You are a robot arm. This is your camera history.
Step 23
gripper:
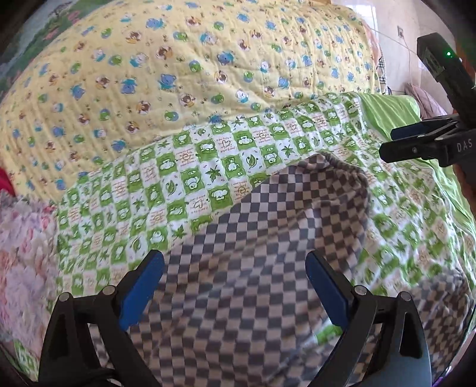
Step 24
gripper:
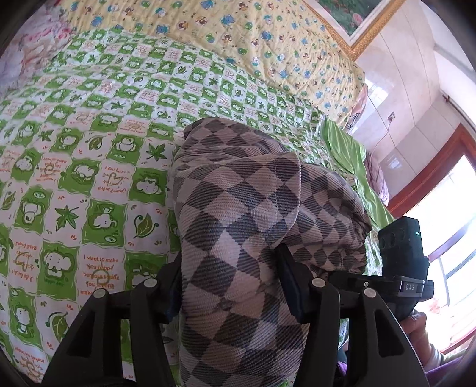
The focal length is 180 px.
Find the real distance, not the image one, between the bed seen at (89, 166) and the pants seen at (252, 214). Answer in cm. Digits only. 17.3
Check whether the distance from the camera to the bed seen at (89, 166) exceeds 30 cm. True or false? false
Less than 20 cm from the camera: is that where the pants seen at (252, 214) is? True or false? true
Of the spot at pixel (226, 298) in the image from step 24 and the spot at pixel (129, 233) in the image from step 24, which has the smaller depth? spot at pixel (226, 298) in the image from step 24
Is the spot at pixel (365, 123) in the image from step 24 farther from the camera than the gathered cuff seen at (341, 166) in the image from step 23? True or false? true
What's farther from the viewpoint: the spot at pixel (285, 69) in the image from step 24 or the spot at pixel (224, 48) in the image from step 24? spot at pixel (285, 69) in the image from step 24
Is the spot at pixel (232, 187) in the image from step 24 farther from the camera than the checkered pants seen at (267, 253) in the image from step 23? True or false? false
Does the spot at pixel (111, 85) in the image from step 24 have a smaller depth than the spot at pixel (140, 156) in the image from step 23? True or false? true
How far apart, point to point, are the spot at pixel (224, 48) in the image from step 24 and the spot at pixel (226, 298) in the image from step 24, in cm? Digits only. 57.5
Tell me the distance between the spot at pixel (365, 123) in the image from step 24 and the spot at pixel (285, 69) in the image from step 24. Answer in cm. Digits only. 102.3
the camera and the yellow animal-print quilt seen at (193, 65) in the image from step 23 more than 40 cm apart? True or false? false
